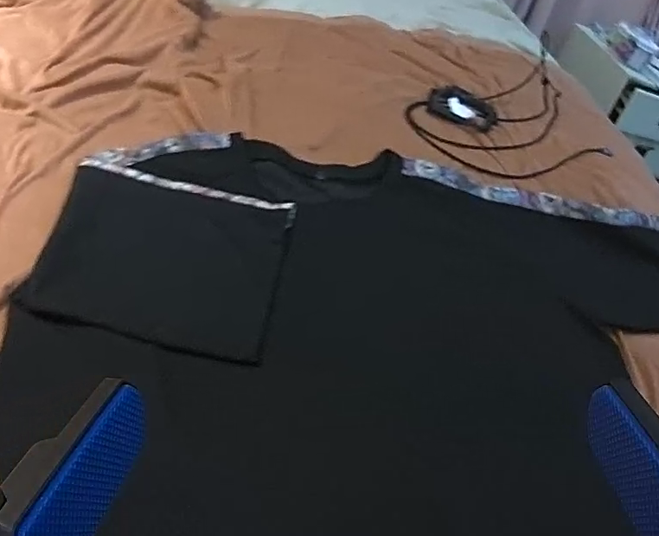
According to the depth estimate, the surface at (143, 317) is 43.1 centimeters from the camera.
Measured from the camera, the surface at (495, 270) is 57.5 centimeters away.
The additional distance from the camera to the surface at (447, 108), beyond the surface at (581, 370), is 25.1 centimeters.
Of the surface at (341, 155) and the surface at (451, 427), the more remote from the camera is the surface at (341, 155).
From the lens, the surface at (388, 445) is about 40.7 centimeters away.
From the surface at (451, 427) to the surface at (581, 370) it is 17.6 centimeters.
